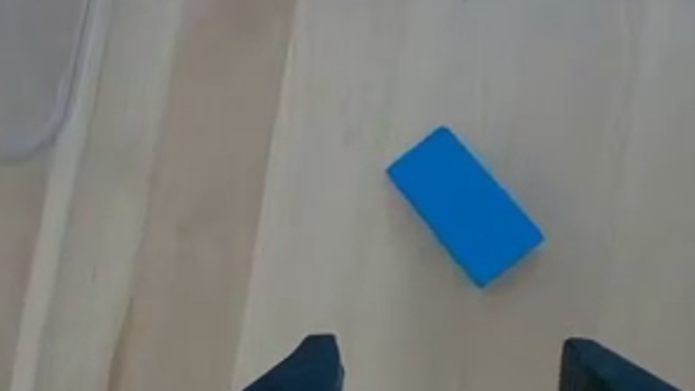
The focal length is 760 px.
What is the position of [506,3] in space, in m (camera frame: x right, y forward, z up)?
(0.067, 0.318, 0.079)

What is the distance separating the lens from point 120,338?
0.32 m

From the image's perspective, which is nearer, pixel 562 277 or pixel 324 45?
pixel 562 277

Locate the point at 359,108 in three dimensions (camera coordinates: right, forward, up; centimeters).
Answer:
(0.5, 32.0, 3.6)

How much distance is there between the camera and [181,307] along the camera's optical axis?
31.9 centimetres

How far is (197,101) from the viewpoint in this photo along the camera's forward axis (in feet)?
1.09

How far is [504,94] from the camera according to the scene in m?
0.31

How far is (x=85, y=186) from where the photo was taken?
33.3cm

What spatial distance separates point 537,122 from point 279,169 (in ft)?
0.35

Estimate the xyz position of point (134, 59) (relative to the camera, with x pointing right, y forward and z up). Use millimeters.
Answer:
(-92, 338, 59)

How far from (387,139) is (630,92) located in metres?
0.10

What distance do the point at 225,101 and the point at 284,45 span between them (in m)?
0.04

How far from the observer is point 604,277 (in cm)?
29.6

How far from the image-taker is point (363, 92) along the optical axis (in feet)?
1.05

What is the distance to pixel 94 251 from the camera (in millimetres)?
329

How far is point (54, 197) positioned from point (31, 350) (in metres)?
0.07

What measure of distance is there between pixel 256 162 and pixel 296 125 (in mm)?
23

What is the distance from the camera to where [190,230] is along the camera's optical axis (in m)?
0.32

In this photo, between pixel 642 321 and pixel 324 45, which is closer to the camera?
pixel 642 321

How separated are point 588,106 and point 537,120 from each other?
21 millimetres

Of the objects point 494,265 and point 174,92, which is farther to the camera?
point 174,92
